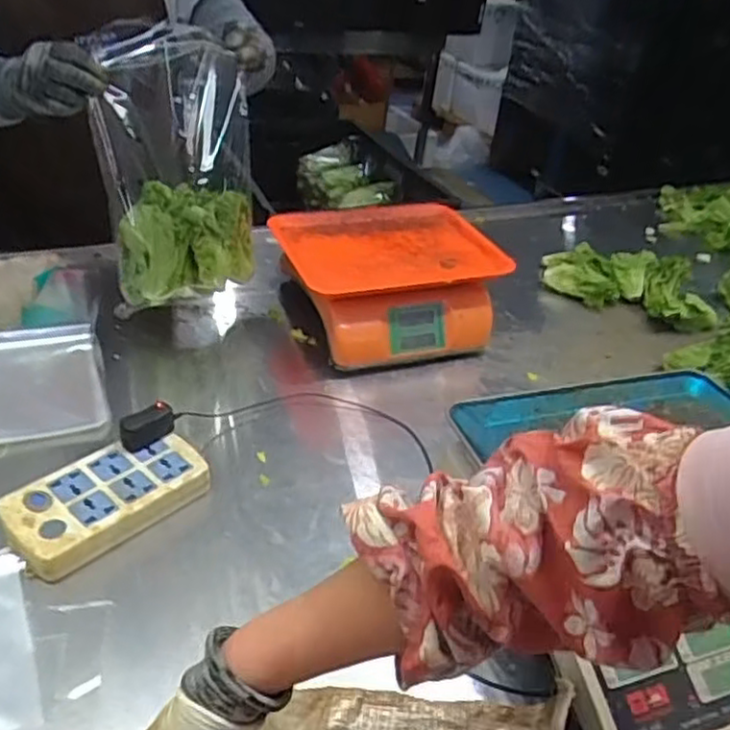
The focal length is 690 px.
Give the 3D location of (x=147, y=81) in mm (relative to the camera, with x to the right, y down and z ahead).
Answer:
(-275, -358, 870)

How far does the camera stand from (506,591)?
35.3cm

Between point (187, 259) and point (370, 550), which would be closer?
point (370, 550)

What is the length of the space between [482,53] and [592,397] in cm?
224.1

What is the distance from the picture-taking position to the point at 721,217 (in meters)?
1.34

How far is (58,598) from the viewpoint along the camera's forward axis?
58.6 centimetres

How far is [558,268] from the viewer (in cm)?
113.3

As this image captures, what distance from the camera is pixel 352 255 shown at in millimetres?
941

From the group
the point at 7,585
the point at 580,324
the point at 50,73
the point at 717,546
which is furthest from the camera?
the point at 580,324

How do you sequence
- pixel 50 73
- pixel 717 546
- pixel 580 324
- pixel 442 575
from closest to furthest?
pixel 717 546, pixel 442 575, pixel 50 73, pixel 580 324

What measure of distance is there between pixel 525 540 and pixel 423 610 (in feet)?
0.21

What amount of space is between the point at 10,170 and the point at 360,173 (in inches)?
31.30

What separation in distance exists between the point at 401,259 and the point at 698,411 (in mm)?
417

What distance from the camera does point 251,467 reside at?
749mm

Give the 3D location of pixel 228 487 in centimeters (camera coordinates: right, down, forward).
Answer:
(-14.2, 12.7, 71.6)

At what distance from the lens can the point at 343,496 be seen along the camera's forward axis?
0.73m

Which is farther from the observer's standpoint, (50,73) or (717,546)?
(50,73)

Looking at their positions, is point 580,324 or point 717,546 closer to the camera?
point 717,546

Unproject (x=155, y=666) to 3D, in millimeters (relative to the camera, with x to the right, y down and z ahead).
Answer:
(-168, 241, 552)

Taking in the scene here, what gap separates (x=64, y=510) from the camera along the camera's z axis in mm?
631

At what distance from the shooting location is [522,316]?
3.497 feet

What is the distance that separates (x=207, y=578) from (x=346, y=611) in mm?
275

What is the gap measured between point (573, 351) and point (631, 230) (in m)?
0.56
